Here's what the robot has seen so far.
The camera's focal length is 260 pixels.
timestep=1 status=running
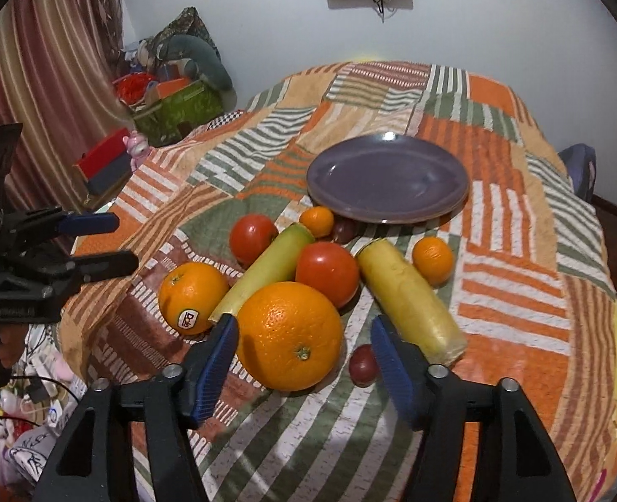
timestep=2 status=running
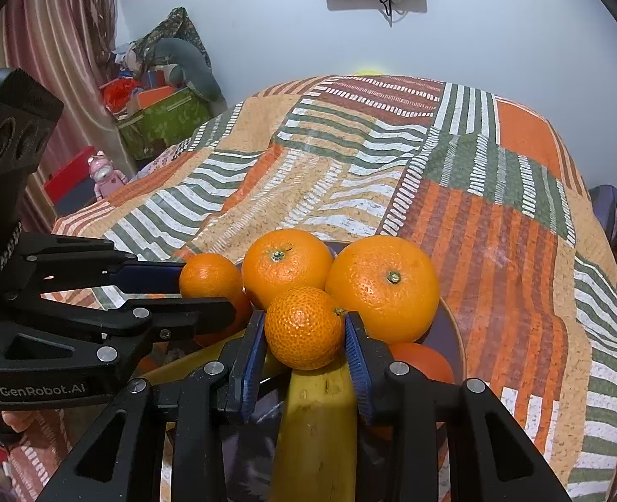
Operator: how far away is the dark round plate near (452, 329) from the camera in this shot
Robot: About 13.6 centimeters
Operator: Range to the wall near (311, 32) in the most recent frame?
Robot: About 85.1 centimeters
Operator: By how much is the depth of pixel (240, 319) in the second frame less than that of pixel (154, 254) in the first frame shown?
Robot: 10.7 centimeters
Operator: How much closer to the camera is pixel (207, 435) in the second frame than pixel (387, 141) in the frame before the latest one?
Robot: 28.2 centimeters
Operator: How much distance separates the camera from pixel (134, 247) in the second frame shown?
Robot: About 26.7 centimeters
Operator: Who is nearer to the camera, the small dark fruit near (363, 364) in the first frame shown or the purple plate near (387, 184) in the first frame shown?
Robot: The small dark fruit
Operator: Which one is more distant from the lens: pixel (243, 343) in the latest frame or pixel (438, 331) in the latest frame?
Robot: Pixel (438, 331) in the latest frame
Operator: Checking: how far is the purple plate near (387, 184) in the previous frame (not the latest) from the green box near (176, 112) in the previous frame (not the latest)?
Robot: About 142.5 centimeters
